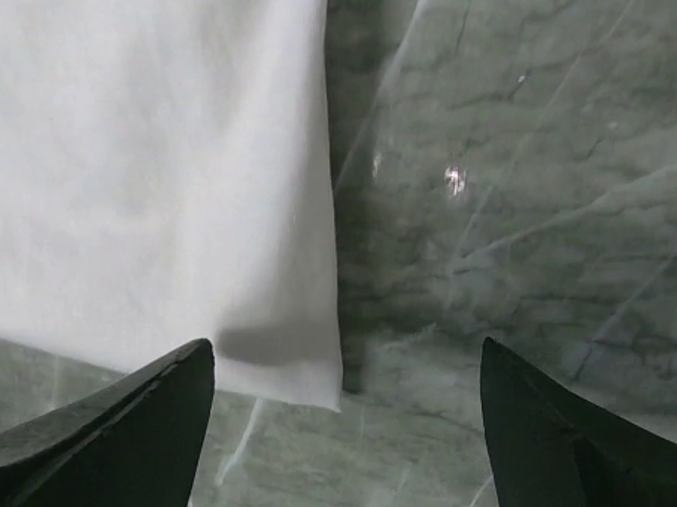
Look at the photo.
The distance from the fingertips to the white cloth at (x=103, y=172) is 0.077 m.
